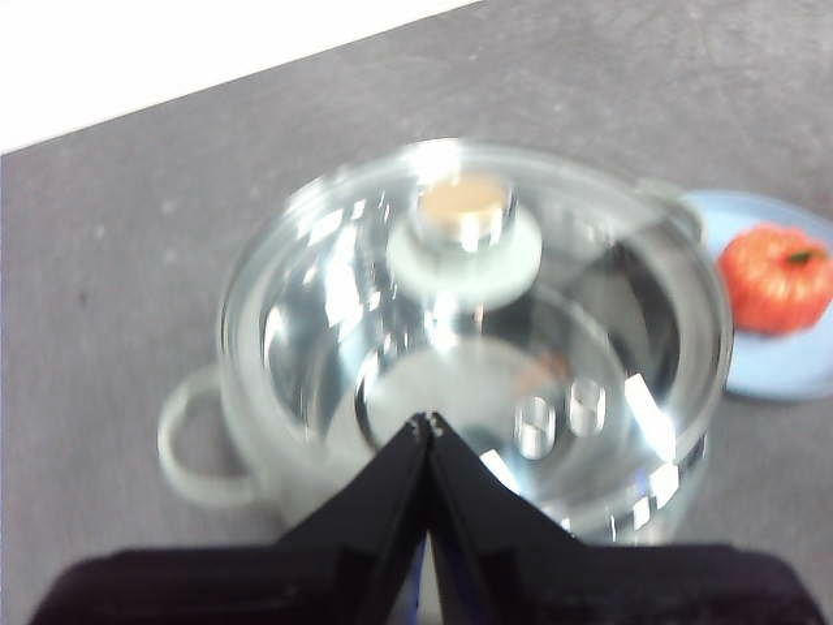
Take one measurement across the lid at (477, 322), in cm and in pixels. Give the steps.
Physical size ~ 24.0 cm
Edge pixels: (239, 263), (723, 383)
Size in the image = sqrt((723 - 239)**2 + (383 - 263)**2) = 499 px
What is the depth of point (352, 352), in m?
0.38
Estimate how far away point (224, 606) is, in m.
0.05
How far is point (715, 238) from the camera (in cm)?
49.6
